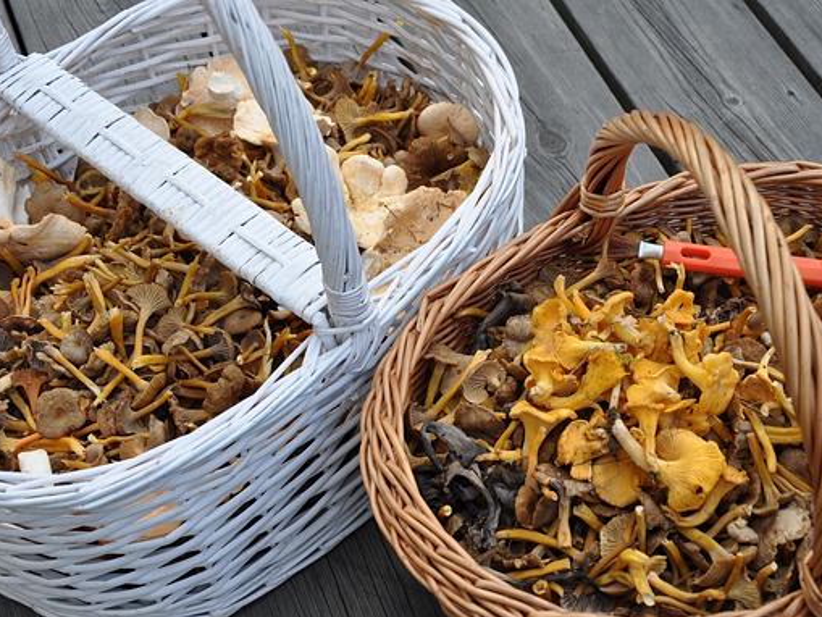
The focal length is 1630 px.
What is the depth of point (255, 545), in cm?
110.0
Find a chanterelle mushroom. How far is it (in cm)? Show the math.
Position in the image: (687, 467)
Edge pixels: (677, 428), (696, 507)
Size in the image = sqrt((696 - 677)**2 + (507 - 428)**2) = 81 px
Real size ~ 4.8 cm
Distance from the camera = focal length * real size / size in the image = 1630 * 4.8 / 81 = 96.6 cm
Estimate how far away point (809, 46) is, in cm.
144.5
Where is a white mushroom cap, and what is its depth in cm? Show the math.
Position in the image: (449, 123)
Edge pixels: (417, 117), (480, 130)
Size in the image = sqrt((480 - 417)**2 + (130 - 117)**2) = 64 px
Real size ~ 4.8 cm
Distance from the camera = focal length * real size / size in the image = 1630 * 4.8 / 64 = 122.2 cm
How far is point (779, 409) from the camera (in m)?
0.996
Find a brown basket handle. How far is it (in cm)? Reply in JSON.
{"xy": [780, 325], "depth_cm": 83.6}
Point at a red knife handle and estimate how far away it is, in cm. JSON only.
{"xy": [733, 268], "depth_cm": 107.2}
